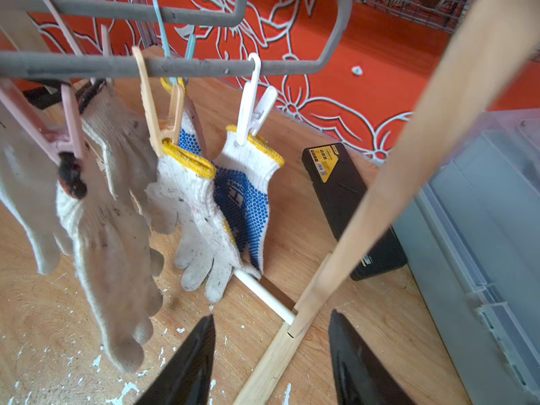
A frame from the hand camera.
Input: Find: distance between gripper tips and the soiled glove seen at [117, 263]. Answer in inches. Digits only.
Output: 5.7
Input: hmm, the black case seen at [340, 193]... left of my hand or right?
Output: right
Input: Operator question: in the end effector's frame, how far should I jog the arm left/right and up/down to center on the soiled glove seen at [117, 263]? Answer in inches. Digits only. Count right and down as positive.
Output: -4.8, 1.3
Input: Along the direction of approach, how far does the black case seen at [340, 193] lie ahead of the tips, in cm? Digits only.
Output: 30.3
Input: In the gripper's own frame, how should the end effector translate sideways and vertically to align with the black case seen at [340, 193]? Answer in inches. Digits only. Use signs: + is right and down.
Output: 4.7, 3.4
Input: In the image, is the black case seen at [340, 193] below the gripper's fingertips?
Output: no
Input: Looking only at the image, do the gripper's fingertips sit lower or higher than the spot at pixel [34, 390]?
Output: higher
